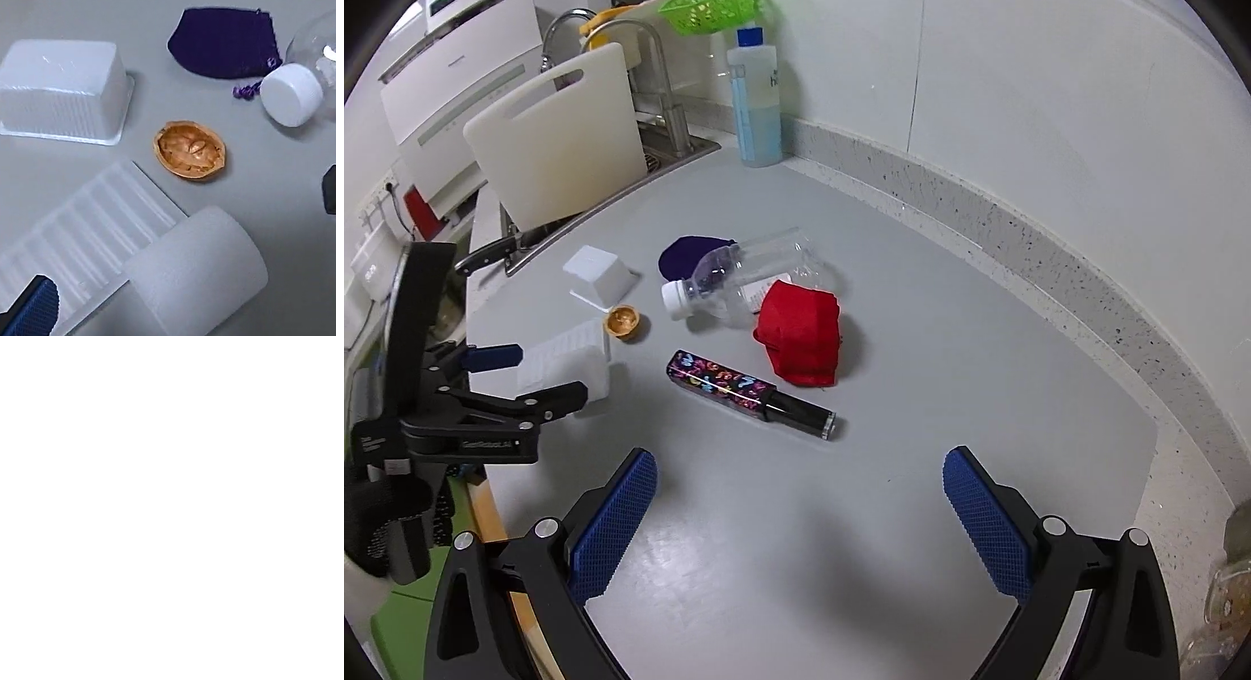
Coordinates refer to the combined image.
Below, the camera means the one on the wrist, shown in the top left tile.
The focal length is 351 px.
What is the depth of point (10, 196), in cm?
17.0
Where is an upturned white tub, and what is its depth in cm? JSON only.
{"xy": [59, 90], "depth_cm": 16.0}
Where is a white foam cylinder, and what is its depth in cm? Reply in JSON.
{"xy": [198, 276], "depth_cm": 13.2}
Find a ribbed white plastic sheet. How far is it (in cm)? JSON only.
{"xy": [82, 243], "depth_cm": 16.1}
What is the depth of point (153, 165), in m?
0.186
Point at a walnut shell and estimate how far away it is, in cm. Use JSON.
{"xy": [193, 151], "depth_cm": 18.4}
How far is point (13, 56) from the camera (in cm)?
16.8
